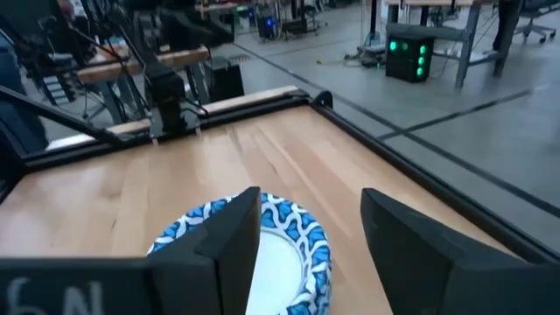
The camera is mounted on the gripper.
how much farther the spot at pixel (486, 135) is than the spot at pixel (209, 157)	65in.
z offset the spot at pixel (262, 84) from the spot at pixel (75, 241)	127in.
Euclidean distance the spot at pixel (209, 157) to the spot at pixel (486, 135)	98in.
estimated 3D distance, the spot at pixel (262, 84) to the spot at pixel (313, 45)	87in.
